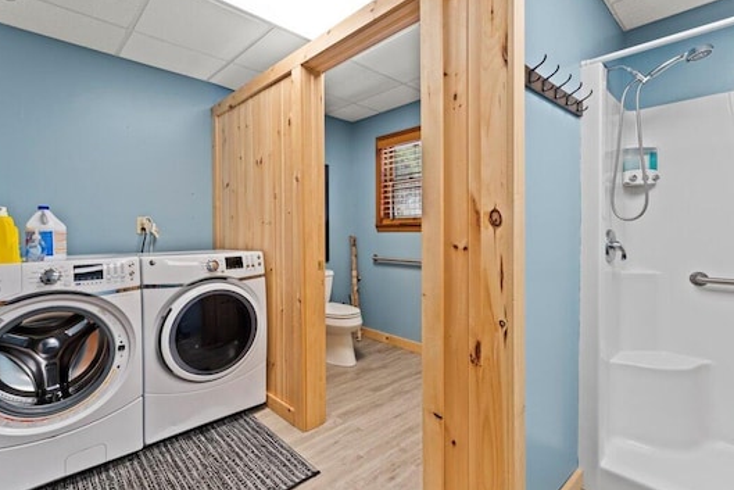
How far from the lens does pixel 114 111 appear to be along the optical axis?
2270 mm

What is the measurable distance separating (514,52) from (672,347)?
5.94ft

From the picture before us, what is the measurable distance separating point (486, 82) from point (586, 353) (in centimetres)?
126

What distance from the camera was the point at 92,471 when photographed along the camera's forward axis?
5.44 ft

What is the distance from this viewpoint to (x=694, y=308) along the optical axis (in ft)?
6.20

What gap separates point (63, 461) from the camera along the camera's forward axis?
5.10 ft

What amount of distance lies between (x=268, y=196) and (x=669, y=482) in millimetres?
2310

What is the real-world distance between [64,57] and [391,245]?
107 inches

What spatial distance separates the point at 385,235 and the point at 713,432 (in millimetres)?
2465

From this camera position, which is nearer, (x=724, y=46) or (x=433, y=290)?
(x=433, y=290)

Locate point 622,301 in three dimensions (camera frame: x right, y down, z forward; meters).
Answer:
(1.38, 0.30, 1.99)

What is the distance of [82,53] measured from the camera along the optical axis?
6.95ft

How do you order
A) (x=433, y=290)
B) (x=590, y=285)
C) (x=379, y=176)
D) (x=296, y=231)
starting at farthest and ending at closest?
(x=379, y=176), (x=296, y=231), (x=590, y=285), (x=433, y=290)

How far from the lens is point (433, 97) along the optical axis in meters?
1.26

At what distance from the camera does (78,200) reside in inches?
85.1

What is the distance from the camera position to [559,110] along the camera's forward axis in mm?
1407

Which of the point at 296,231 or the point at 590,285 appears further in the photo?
the point at 296,231

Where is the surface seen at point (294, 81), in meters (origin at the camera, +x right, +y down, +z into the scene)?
(-0.40, -0.91, 1.93)

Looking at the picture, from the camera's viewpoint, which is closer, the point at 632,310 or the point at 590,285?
the point at 590,285

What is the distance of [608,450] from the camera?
1.66 m

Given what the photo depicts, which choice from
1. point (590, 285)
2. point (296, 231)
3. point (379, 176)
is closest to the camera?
point (590, 285)

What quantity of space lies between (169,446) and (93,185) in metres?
1.64

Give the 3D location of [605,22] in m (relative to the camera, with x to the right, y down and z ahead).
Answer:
(1.22, -1.15, 1.84)
